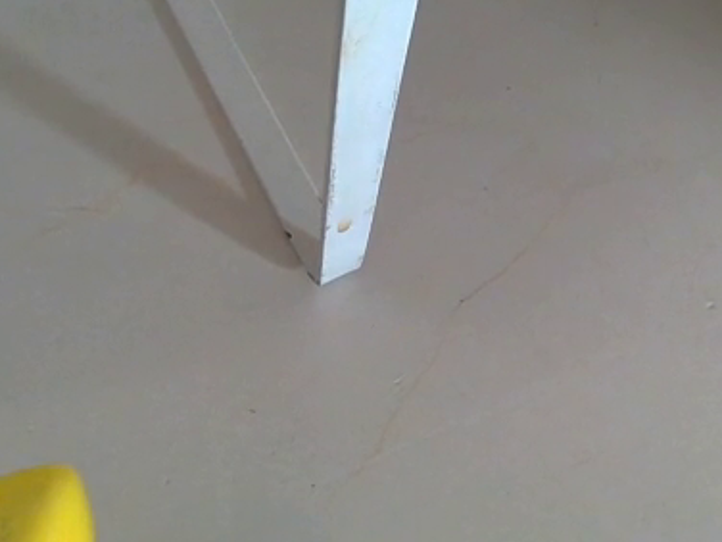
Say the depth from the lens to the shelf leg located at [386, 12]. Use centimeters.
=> approximately 10 centimeters
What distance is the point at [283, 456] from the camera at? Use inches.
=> approximately 7 inches
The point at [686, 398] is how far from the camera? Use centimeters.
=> approximately 19 centimeters
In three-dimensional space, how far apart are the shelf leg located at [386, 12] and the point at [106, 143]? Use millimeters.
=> approximately 119 millimeters
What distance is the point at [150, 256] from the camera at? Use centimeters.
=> approximately 19 centimeters
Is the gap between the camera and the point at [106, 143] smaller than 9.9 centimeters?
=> no
